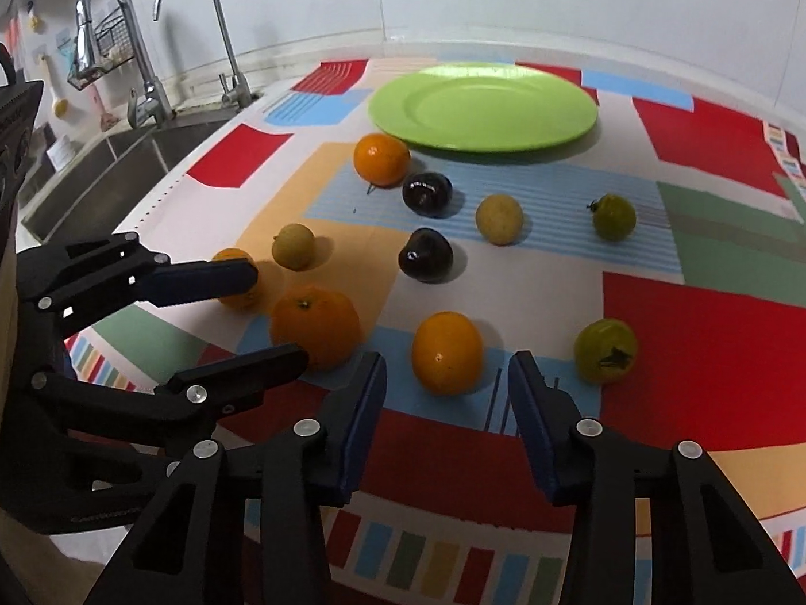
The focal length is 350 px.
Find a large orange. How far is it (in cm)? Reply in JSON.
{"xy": [317, 327], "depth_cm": 13.8}
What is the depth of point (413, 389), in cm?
14.8
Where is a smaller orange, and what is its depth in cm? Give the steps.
Location: (448, 352)
Edges: (447, 311), (447, 396)
Size in the image = 396 − 311 = 85 px
Real size ≈ 3.4 cm
Depth = focal length × real size / size in the image = 350 × 3.4 / 85 = 14.0 cm
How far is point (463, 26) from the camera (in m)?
0.392
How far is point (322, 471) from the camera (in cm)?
6.4
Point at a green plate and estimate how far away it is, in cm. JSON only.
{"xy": [482, 106], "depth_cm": 32.5}
